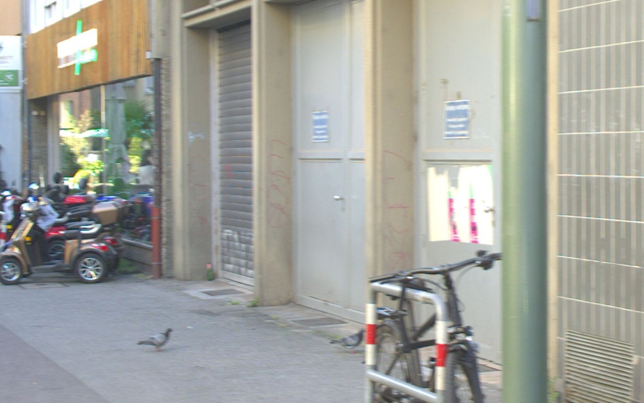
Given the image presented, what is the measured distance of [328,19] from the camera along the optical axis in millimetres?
16547

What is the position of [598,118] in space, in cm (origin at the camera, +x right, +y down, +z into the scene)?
(163, -49, 976)

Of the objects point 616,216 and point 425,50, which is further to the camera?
point 425,50

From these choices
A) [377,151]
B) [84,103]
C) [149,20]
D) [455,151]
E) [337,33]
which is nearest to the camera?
[455,151]

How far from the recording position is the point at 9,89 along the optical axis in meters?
37.2

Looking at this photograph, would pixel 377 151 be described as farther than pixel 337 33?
No

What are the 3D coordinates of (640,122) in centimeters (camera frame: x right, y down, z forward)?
(180, -44, 931)

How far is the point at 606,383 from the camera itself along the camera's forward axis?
9762 millimetres

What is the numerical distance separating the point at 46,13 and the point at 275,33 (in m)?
15.8

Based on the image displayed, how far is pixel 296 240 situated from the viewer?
1707 centimetres

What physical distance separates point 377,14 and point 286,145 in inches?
98.9

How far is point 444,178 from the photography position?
44.3 feet

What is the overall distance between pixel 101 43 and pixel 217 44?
17.0ft

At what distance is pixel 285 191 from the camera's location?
17.1m

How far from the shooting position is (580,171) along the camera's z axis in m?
10.0

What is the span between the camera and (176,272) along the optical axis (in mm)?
20943

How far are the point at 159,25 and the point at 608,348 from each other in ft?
41.0

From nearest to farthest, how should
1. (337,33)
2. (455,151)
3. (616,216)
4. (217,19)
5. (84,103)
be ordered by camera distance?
(616,216)
(455,151)
(337,33)
(217,19)
(84,103)

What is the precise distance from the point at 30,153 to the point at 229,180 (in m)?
18.1

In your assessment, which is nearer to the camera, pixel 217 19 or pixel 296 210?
pixel 296 210

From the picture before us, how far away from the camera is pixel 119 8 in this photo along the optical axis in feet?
79.0

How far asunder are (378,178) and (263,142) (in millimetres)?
3553

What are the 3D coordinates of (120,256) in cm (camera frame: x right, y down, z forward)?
(-253, 69, 2094)
